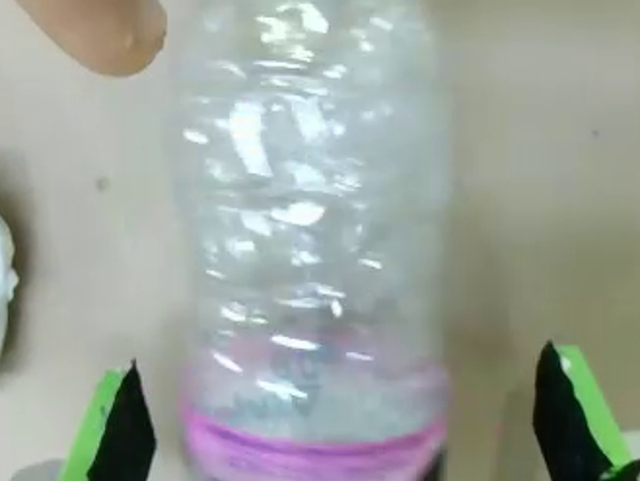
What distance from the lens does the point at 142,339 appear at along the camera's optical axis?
17.4cm

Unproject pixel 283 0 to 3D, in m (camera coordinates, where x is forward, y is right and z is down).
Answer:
(0.114, -0.006, -0.040)

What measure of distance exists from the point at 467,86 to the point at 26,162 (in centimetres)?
11.0

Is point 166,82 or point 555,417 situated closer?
point 555,417

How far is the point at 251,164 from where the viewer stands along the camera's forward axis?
0.114 meters

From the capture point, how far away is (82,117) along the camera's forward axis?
16.6 cm

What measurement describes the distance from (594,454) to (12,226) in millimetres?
147

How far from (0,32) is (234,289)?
102mm

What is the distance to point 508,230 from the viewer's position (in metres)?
0.154

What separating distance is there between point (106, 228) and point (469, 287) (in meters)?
0.088

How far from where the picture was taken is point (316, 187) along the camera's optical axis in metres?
0.113

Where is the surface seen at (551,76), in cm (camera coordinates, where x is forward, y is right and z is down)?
(14.6, 5.0, -3.5)

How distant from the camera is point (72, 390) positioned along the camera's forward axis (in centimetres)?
18.1

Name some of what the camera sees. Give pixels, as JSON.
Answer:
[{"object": "clear bottle", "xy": [314, 254]}]

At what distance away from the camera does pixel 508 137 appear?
0.151 metres

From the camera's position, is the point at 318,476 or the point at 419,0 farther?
the point at 419,0

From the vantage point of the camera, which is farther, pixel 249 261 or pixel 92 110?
pixel 92 110

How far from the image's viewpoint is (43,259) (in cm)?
17.5
